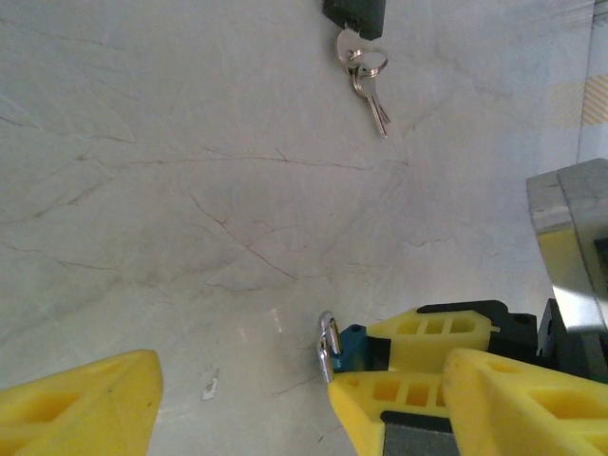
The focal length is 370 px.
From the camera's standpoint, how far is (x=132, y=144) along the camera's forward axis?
11.2 centimetres

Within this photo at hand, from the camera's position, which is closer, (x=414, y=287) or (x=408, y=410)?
(x=408, y=410)

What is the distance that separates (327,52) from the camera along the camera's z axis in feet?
0.55

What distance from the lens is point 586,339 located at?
132 millimetres

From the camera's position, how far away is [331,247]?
17.8cm

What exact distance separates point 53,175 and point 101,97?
0.084 ft

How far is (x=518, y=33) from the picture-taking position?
34.6 cm

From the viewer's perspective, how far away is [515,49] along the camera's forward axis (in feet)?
1.12

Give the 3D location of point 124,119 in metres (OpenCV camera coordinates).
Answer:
(-0.051, -0.033, 0.110)

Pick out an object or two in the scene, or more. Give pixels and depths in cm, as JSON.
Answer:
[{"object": "black padlock", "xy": [353, 13], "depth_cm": 16.3}, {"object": "key", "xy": [373, 103], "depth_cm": 19.0}]

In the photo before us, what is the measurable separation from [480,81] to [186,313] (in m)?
0.28

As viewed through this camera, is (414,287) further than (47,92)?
Yes

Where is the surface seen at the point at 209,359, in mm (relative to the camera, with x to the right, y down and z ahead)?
(-32, 47, 135)

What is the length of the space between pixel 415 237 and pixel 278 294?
0.11 meters

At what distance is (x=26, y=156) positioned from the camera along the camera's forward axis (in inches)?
3.69

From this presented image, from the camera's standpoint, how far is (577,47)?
52.1 cm

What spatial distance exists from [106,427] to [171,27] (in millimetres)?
113

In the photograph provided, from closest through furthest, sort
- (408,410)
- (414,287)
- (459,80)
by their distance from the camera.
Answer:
(408,410), (414,287), (459,80)
